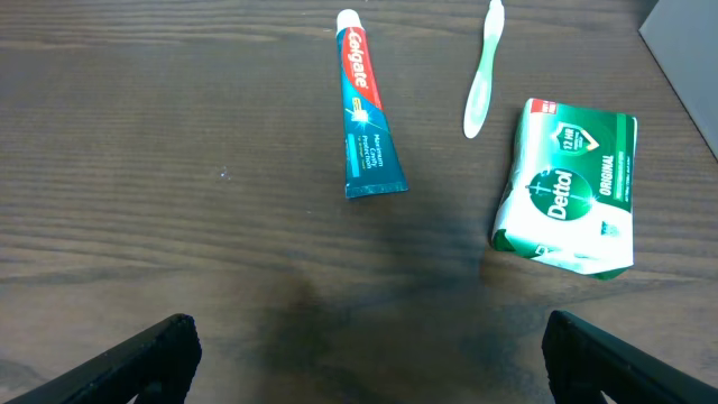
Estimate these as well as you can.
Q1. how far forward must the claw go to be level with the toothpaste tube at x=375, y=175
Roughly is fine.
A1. 12 centimeters.

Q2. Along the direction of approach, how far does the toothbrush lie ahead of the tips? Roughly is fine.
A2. 16 centimeters.

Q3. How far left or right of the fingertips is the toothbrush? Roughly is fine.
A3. 7 centimeters right.

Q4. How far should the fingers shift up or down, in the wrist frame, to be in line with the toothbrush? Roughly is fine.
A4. 3 centimeters up.

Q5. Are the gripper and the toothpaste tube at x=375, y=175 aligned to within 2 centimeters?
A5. Yep.

